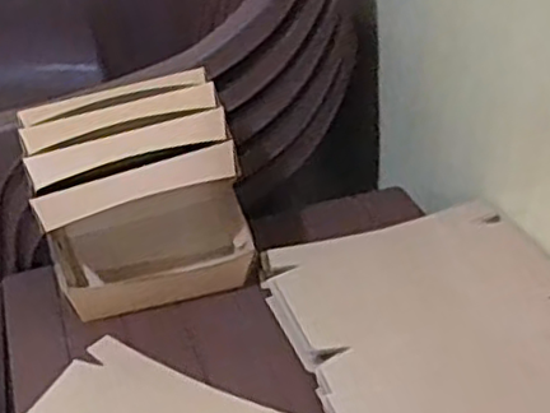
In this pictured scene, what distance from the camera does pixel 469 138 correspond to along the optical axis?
0.865m

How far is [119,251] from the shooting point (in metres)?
0.799

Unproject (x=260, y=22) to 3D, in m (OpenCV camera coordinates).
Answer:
(-0.018, -0.182, 0.791)

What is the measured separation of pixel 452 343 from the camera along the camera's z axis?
2.270 feet

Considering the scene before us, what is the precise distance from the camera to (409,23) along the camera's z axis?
3.019 feet

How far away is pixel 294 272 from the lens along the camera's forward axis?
78.7cm

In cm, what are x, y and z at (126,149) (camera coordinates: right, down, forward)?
(-13.4, -5.1, 69.9)

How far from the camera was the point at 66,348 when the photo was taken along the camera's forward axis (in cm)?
71.6

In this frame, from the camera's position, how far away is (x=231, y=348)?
0.726 m

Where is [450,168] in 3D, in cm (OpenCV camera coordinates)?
(18.3, -4.1, 91.1)

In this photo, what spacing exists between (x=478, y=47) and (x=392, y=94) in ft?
0.597

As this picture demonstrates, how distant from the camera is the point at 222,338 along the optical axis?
0.735m

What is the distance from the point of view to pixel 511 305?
2.381 ft

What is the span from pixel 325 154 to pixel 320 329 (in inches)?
15.17
